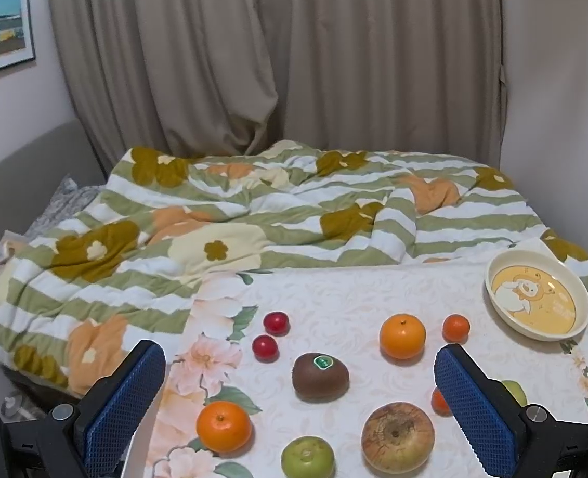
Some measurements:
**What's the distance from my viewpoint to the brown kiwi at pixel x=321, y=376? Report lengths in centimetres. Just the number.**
32.3

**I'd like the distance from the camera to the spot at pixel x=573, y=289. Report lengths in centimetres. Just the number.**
37.8

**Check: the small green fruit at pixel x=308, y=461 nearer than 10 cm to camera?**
nope

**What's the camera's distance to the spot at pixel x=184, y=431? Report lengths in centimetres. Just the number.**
30.8

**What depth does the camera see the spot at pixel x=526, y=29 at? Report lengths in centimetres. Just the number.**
85.6

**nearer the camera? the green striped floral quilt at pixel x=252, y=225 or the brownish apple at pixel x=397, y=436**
brownish apple

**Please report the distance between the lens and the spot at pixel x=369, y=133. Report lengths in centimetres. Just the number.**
150.3

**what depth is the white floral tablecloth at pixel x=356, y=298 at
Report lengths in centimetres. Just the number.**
46.2

